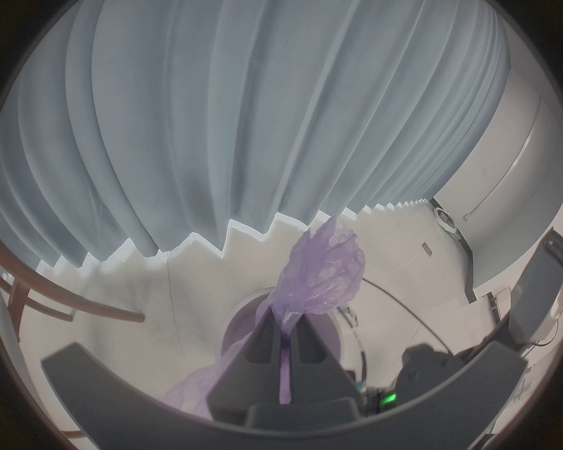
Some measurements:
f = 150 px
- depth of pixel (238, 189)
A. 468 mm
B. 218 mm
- A
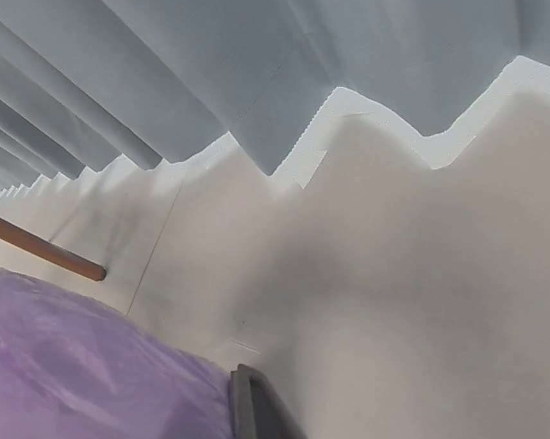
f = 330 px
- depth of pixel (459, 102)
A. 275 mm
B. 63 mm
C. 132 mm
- A
